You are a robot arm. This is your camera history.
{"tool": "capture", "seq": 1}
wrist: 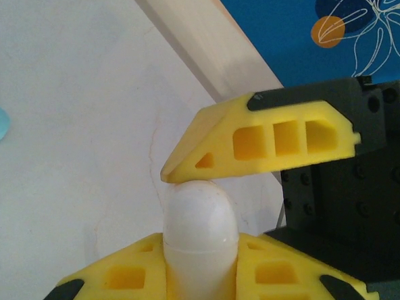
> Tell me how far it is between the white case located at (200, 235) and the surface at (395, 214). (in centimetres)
7.8 centimeters
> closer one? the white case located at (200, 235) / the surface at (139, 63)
the white case located at (200, 235)
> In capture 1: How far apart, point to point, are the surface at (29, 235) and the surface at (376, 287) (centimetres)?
28.8 centimeters
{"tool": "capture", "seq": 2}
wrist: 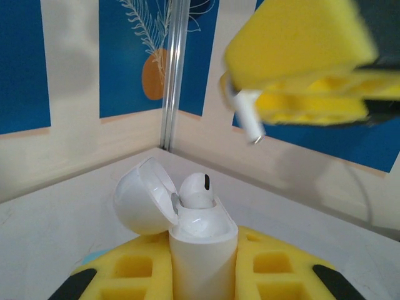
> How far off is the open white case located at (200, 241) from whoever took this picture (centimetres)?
6.5 centimeters
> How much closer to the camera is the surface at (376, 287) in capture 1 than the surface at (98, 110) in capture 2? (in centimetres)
53.9 centimeters
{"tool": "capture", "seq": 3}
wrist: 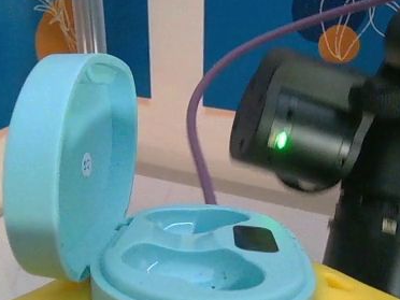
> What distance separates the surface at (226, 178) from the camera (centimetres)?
82.5 centimeters
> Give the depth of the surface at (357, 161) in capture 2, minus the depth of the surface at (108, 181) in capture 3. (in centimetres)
50.5 centimeters
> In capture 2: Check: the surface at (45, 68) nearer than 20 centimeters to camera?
no
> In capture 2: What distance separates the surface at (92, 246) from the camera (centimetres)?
40.8 centimeters
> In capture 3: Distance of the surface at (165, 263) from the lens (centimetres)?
7.4 centimeters
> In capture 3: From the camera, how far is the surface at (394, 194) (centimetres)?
22.9 centimeters
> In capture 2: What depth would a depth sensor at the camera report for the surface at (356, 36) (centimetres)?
5.6 centimeters
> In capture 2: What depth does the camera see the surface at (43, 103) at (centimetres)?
51.0 centimeters
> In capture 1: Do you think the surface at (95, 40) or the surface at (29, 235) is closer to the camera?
the surface at (29, 235)
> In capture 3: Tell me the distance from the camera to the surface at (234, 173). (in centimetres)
81.3 centimeters
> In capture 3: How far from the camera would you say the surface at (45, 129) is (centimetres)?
5.6 centimeters
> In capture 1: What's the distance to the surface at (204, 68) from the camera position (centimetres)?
67.8 centimeters
